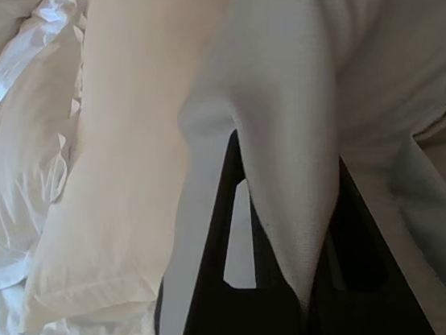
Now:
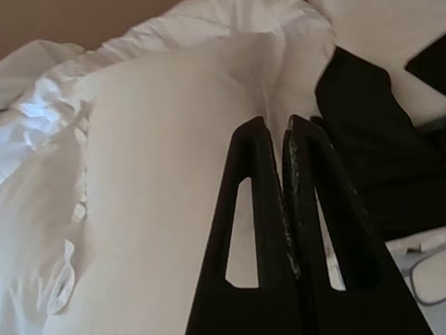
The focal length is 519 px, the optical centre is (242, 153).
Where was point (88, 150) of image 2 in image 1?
[85, 46]
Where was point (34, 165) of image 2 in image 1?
[36, 66]
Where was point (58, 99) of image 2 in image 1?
[67, 0]
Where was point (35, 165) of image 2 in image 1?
[38, 65]
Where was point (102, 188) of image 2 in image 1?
[92, 82]
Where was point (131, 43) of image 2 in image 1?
out of view
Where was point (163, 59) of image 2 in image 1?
out of view
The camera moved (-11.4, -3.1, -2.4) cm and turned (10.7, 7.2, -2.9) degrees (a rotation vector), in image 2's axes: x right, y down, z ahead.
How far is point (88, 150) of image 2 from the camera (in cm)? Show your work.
In image 1: (85, 46)
Lens distortion: small
Corrected for the turn = (85, 46) rotated by (-10.7, -7.2, 2.9) degrees = (18, 132)
Disparity in x = 18 − 88 = -70 px
Pixels from centre = 18 − 242 = -224 px
Depth = (focal length × move right − pixels from centre × move ahead) ÷ disparity = (519 × (-11.4) − (-224) × (-2.4)) ÷ (-70) = (-5916.6 − 537.6) ÷ (-70) = -6454.2 ÷ (-70) = 92.2 cm
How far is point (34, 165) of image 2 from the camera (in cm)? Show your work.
In image 1: (36, 66)
Lens distortion: small
Corrected for the turn = (36, 66) rotated by (-10.7, -7.2, 2.9) degrees = (-37, 149)
Disparity in x = -37 − 34 = -71 px
Pixels from centre = -37 − 242 = -279 px
Depth = (focal length × move right − pixels from centre × move ahead) ÷ disparity = (519 × (-11.4) − (-279) × (-2.4)) ÷ (-71) = (-5916.6 − 669.6) ÷ (-71) = -6586.2 ÷ (-71) = 92.8 cm
